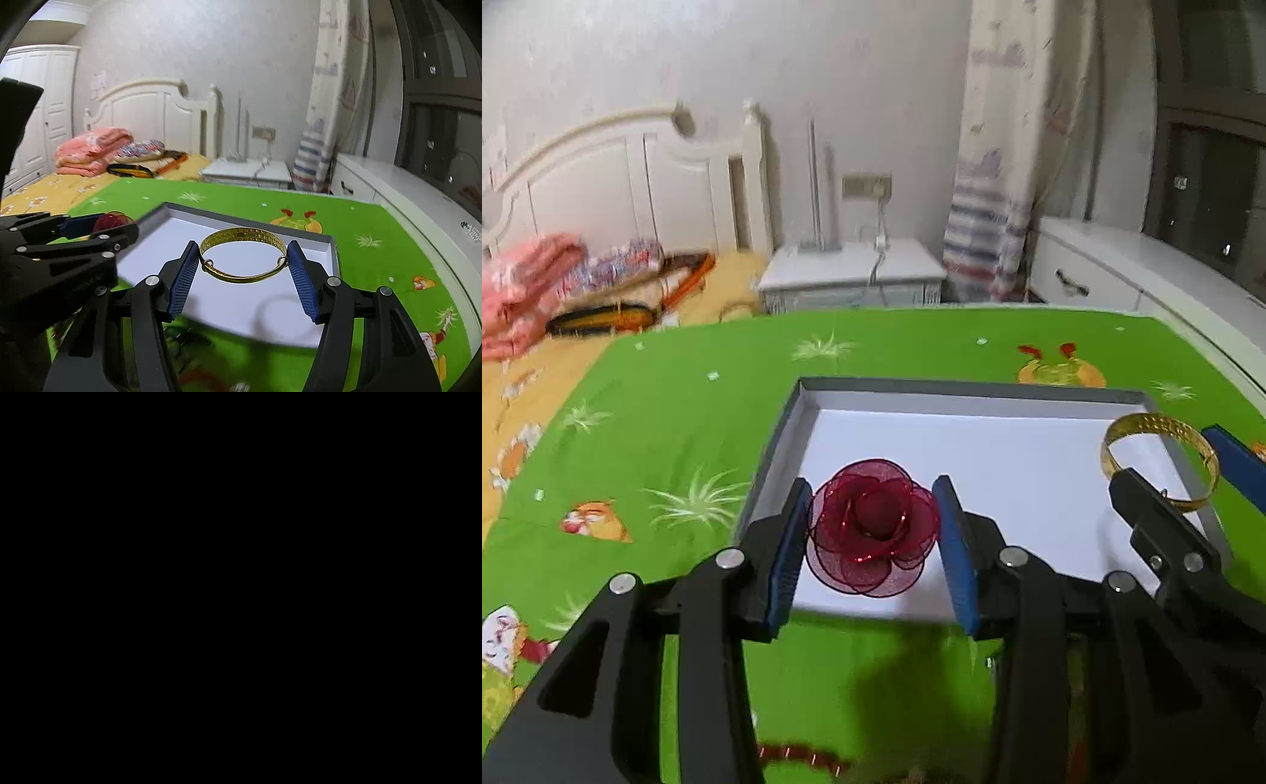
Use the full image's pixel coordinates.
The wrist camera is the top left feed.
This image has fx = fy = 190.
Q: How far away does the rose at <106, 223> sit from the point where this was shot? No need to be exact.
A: 13 centimeters
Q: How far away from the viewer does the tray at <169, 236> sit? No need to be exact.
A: 28 centimeters
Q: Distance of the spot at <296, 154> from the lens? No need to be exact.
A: 136 centimeters
